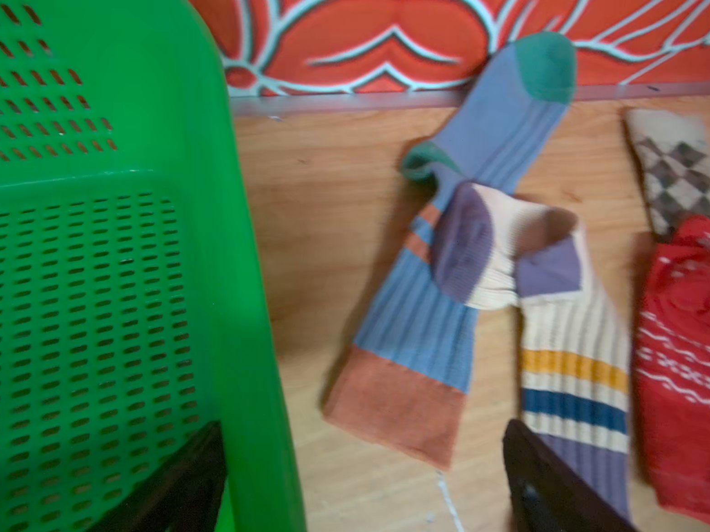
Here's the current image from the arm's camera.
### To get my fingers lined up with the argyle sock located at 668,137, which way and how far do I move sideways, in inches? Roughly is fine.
right 11 inches

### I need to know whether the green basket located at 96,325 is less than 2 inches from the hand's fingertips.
no

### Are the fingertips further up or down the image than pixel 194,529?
up

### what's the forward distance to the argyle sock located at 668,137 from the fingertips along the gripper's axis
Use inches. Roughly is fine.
9 inches

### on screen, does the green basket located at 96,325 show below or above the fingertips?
above

